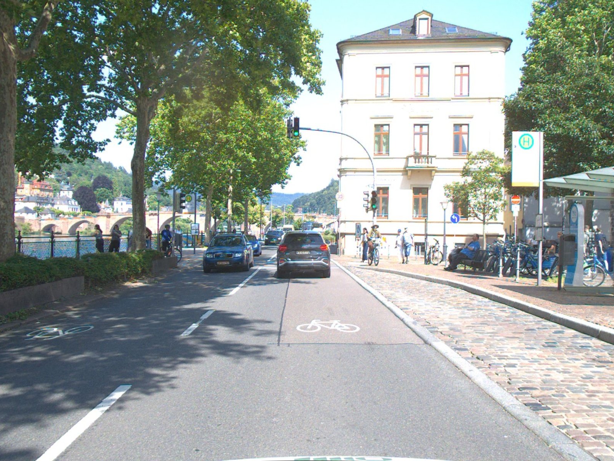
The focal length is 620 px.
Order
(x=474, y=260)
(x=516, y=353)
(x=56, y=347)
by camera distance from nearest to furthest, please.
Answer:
(x=516, y=353), (x=56, y=347), (x=474, y=260)

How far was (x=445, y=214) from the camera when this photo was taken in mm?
42185

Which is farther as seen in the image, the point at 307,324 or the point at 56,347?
the point at 307,324

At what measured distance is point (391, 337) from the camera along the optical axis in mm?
8942

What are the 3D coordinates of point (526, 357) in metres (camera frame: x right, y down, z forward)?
(2.60, 1.43, 7.32)

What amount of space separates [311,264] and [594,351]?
12344mm

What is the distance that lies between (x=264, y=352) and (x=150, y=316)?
4.33 metres

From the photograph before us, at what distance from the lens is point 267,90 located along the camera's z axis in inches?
1019

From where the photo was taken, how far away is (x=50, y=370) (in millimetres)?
7034

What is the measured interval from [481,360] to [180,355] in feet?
11.9

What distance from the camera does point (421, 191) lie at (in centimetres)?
4263

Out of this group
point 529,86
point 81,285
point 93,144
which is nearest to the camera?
point 81,285

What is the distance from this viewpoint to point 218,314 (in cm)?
1138

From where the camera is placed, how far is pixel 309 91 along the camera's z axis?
2256cm

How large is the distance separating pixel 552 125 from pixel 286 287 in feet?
27.6

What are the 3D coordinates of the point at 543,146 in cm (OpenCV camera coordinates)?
(660, -224, 1727)

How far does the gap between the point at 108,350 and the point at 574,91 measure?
49.0 feet

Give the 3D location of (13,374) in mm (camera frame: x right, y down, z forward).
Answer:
(-3264, 1527, 6916)

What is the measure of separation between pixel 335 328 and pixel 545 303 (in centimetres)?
446

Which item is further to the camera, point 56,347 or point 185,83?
point 185,83

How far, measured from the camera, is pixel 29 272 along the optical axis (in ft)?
41.2

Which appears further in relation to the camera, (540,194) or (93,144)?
(93,144)

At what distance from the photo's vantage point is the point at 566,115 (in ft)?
55.8
